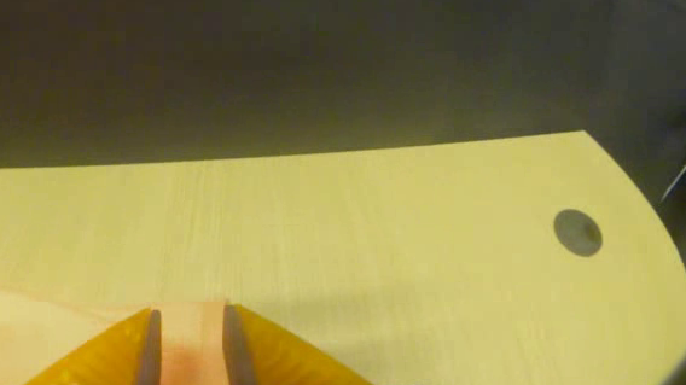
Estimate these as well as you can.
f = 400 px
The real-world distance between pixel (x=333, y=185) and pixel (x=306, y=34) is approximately 12.6 centimeters.
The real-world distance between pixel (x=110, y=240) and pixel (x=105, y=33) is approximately 16.8 centimeters.
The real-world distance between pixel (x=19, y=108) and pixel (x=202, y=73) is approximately 16.1 centimeters.
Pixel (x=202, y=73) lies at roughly 25.3 centimeters from the camera.
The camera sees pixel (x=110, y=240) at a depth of 22.1 centimeters.
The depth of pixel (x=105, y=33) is 20.9 centimeters.
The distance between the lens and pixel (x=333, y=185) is 29.4 centimeters.
